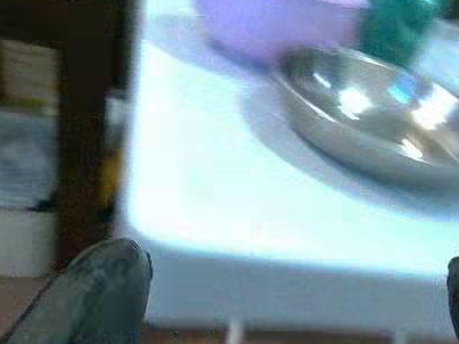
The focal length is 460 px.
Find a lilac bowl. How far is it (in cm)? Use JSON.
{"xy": [262, 13], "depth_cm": 32.8}
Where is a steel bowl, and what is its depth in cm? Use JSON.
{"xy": [376, 115], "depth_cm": 32.5}
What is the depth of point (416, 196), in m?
0.256
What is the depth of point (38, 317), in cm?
6.6
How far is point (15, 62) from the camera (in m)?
0.994
